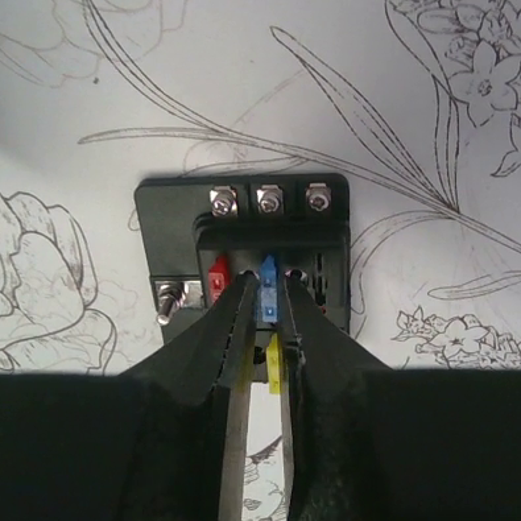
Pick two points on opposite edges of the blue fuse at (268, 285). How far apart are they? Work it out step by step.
Physical size ≈ 2.1 cm
Edges: (268, 256), (268, 322)
Size in the image = 322 - 256 = 66 px
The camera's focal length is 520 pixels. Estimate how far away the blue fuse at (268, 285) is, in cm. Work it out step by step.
Depth = focal length · physical size / size in the image = 520 · 2.1 / 66 = 16.5 cm
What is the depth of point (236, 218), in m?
0.17
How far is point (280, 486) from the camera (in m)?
0.24
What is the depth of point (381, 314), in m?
0.19
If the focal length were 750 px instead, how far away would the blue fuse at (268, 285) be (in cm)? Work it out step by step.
Depth = focal length · physical size / size in the image = 750 · 2.1 / 66 = 23.9 cm
